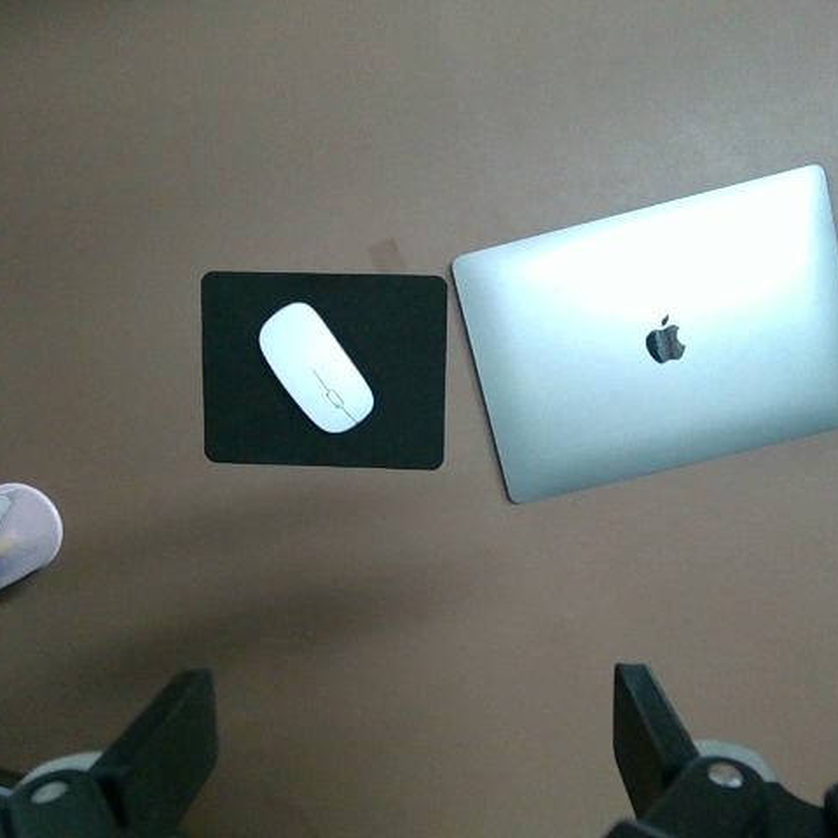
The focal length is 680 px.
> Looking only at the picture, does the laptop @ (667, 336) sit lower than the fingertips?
No.
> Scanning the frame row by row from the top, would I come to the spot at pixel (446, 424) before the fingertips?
Yes.
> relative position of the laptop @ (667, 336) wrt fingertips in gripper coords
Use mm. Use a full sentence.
To bring the fingertips to the laptop @ (667, 336), the gripper must move 177 mm to the right, 101 mm up and 393 mm forward.
